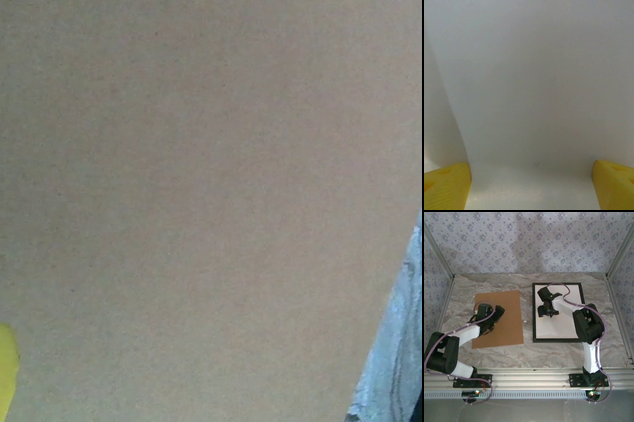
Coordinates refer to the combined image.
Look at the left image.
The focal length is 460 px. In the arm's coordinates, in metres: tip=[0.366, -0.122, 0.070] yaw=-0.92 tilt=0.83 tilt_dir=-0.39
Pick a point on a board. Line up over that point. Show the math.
Board: pixel (162, 129)
Going straight down, the gripper lands at: (121, 291)
Error right in the picture ≈ 0.014 m
Error up in the picture ≈ 0.046 m
Picture right, in the arm's axes = (cos(yaw), sin(yaw)) = (cos(-0.92), sin(-0.92)) = (0.606, -0.796)
Picture up, in the arm's axes = (-sin(yaw), cos(yaw)) = (0.796, 0.606)
Move = error right * picture right + error up * picture up = 0.014 * (0.606, -0.796) + 0.046 * (0.796, 0.606) = (0.045, 0.017) m
New position = tip + move = (0.366, -0.122) + (0.045, 0.017) = (0.411, -0.105) m
Distance to move = sqrt(0.045^2 + 0.017^2) = 0.048 m
Lined up before moving (within 0.02 m)? 0.048 >= 0.02, so no
